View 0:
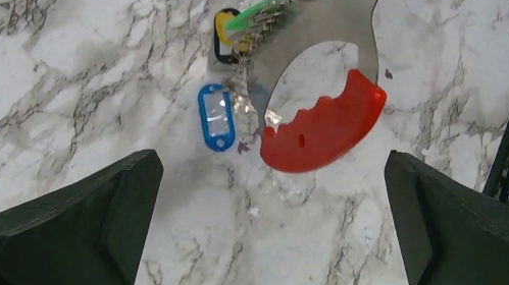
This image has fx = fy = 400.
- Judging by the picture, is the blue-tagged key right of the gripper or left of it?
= left
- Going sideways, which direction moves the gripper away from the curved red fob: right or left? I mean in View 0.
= left
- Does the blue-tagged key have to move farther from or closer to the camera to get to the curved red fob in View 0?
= closer
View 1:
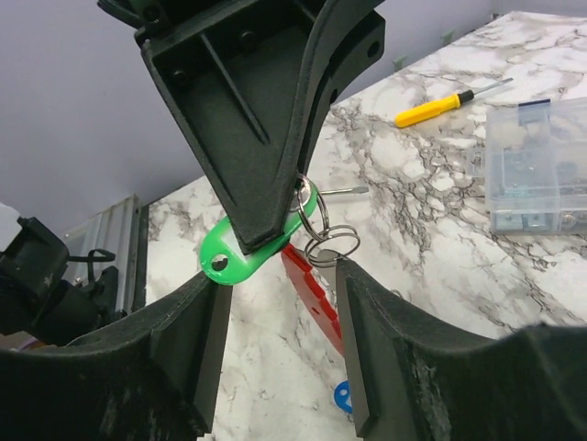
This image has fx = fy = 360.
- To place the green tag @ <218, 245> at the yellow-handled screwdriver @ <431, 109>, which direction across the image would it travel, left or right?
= right
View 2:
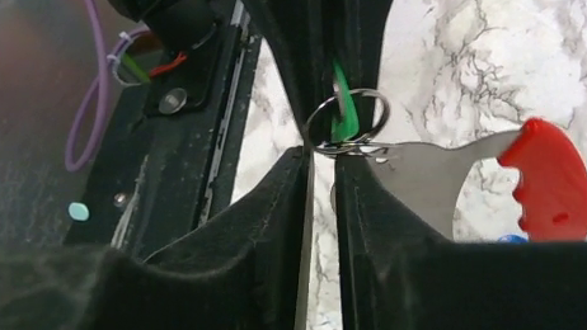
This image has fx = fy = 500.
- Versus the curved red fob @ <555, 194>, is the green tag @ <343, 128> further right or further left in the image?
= left
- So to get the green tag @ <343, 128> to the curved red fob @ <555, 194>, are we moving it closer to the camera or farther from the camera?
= farther
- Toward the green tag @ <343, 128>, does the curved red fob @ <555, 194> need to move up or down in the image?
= up
